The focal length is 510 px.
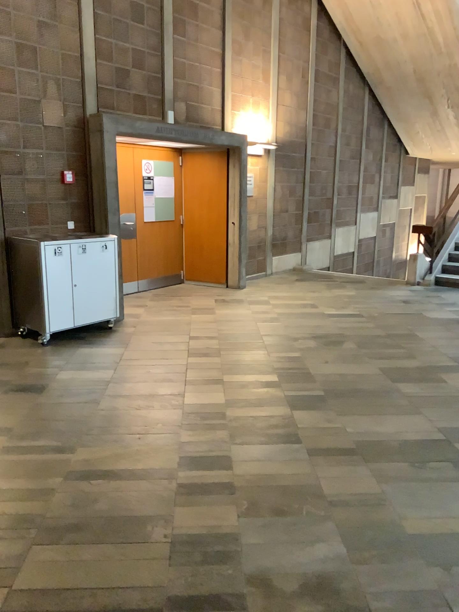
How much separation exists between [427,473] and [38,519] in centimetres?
201

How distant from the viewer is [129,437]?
3.14m

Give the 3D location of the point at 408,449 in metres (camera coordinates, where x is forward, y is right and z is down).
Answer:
(3.02, 1.06, 0.86)

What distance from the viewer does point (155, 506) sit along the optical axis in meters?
2.47

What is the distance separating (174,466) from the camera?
9.26 ft

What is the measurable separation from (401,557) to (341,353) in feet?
8.72

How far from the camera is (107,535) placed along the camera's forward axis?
7.44ft

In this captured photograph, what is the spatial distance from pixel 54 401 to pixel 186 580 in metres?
2.01

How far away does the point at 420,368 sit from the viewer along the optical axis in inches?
172

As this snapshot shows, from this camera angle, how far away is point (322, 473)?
2.77 meters

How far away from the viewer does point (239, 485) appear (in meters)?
2.64

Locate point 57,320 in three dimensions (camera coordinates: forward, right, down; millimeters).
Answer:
(4910, -1672, 156)

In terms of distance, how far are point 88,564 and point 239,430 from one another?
134 centimetres

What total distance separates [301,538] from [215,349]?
105 inches

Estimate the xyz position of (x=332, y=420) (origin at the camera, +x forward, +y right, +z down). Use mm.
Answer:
(3395, 680, 779)

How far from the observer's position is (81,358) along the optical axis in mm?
4535

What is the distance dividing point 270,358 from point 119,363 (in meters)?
1.33

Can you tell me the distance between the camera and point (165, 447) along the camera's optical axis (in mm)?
3029
